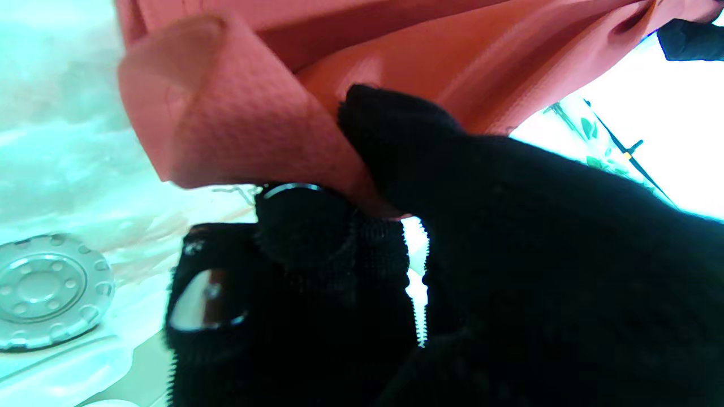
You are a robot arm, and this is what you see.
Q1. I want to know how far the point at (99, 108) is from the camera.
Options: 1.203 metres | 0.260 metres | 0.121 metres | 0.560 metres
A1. 0.121 metres

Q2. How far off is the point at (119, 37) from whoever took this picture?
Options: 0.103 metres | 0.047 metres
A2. 0.103 metres

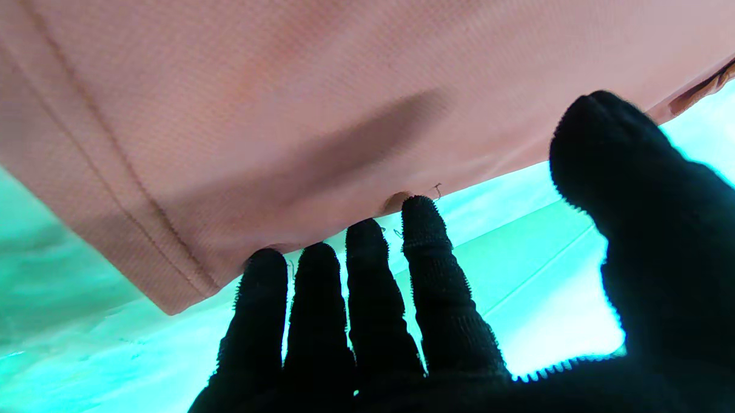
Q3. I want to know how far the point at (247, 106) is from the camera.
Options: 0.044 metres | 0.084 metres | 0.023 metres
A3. 0.084 metres

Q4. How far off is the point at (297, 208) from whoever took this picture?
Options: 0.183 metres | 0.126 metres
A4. 0.126 metres

